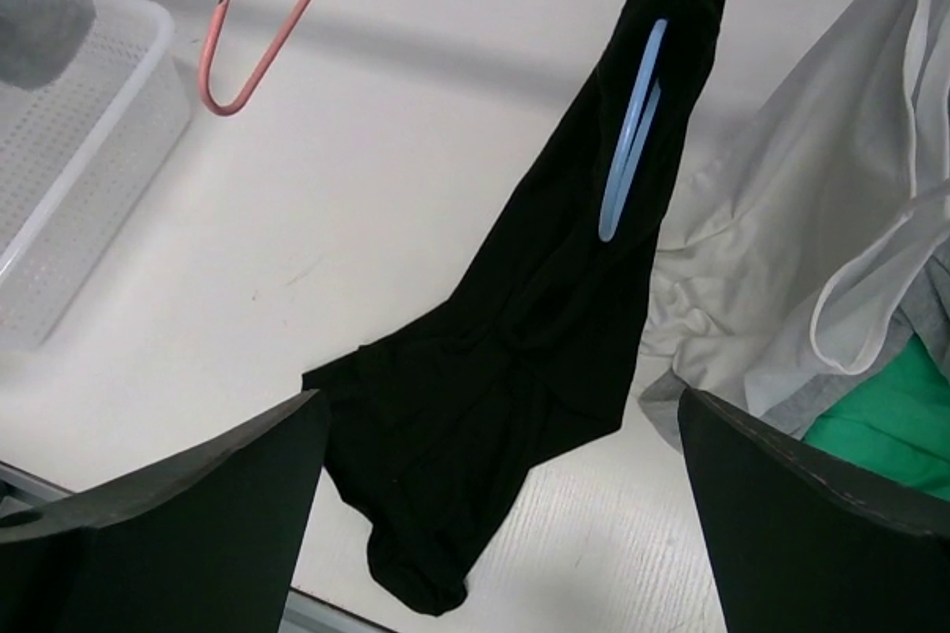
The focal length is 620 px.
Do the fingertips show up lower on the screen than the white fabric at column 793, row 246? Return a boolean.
true
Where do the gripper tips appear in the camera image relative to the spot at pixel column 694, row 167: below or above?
below
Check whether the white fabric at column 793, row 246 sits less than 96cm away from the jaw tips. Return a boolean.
true
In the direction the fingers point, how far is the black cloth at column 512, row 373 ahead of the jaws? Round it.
20cm
